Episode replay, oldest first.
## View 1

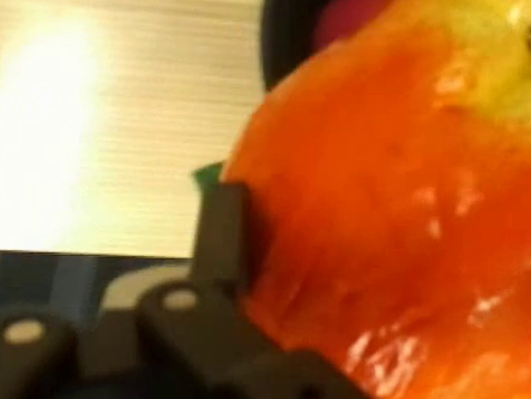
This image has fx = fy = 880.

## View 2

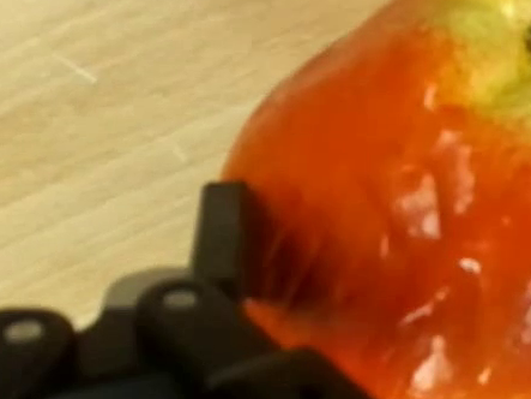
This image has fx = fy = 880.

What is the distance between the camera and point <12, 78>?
approx. 22.8 cm
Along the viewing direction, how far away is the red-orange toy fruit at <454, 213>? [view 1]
approx. 13.0 cm
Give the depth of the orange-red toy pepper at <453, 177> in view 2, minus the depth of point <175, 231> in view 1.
-25.7 cm
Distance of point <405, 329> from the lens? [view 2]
approx. 13.0 cm
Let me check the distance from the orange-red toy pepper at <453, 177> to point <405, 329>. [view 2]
approx. 2.4 cm
